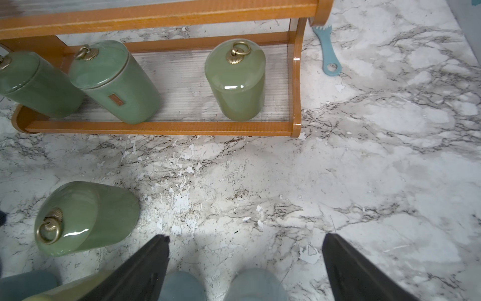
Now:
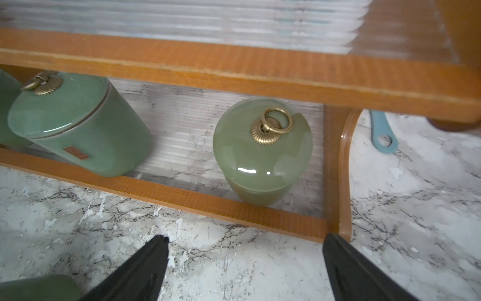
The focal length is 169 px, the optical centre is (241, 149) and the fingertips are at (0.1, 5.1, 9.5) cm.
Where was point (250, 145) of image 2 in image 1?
[227, 67]
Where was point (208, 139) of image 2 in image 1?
[202, 88]
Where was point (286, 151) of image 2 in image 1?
[251, 70]
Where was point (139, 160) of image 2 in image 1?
[155, 110]
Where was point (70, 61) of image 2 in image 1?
[123, 22]
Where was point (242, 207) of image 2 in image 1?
[232, 124]
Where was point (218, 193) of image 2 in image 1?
[215, 121]
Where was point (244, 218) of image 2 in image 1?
[234, 129]
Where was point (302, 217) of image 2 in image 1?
[272, 123]
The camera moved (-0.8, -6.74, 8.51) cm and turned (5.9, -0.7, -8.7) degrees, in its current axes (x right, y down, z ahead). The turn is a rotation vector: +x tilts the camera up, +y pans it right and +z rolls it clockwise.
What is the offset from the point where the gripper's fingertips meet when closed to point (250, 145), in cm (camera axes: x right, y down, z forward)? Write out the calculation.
In image 1: (227, 67)
Lens distortion: small, but non-square pixels can throw off triangulation
Estimated depth ≈ 11.7 cm
Right of the camera = (x - centre x) × depth / focal length = (250 - 241) × 11.7 / 169 = 0.6 cm
Down from the camera = (y - centre y) × depth / focal length = (145 - 149) × 11.7 / 169 = -0.3 cm
From the fingertips = (right, down, depth) - fingertips = (0.6, -0.3, 11.7) - (0.1, 5.1, 9.5) = (0.5, -5.4, 2.2) cm
Is that point where the fingertips would close? no
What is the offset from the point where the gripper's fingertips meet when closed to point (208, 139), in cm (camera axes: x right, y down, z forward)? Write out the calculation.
In image 1: (202, 88)
Lens distortion: small, but non-square pixels can throw off triangulation
Estimated depth ≈ 23.8 cm
Right of the camera = (x - centre x) × depth / focal length = (208 - 241) × 23.8 / 169 = -4.6 cm
Down from the camera = (y - centre y) × depth / focal length = (139 - 149) × 23.8 / 169 = -1.4 cm
From the fingertips = (right, down, depth) - fingertips = (-4.6, -1.4, 23.8) - (0.1, 5.1, 9.5) = (-4.7, -6.5, 14.3) cm
Is that point where the fingertips would close? no
